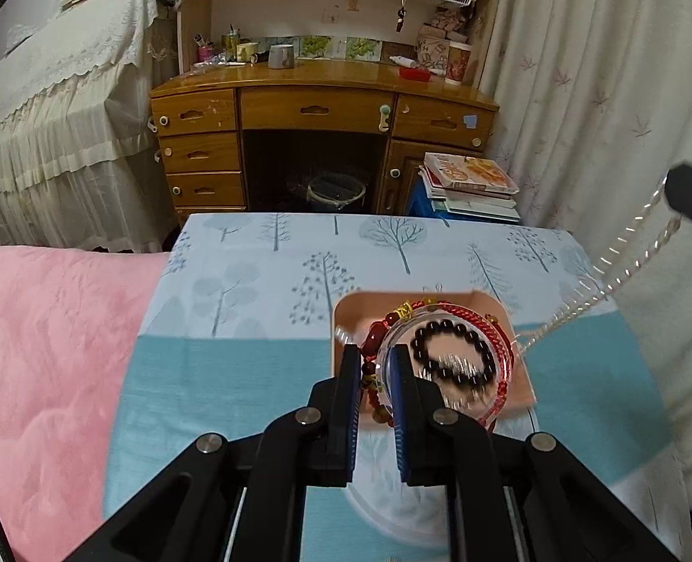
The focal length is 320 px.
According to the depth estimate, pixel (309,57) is 118 cm from the camera.
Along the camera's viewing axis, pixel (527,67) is 71 cm out.
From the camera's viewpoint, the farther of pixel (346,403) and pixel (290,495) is pixel (346,403).
